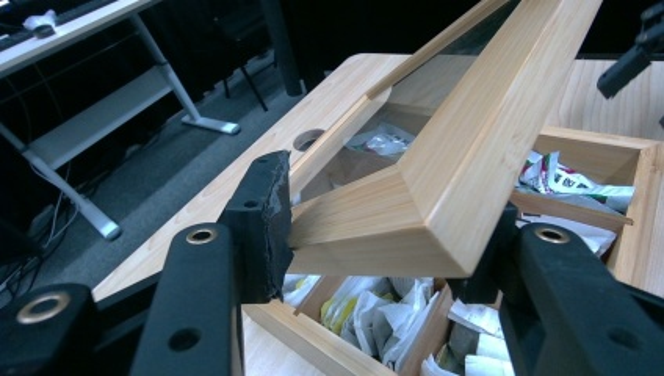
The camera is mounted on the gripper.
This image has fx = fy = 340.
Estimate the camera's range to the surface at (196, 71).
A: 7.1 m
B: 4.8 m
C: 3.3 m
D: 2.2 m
D: 2.2 m
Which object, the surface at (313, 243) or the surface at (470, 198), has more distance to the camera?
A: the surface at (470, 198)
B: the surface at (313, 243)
B: the surface at (313, 243)
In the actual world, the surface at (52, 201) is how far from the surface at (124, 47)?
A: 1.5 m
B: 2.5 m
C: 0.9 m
C: 0.9 m
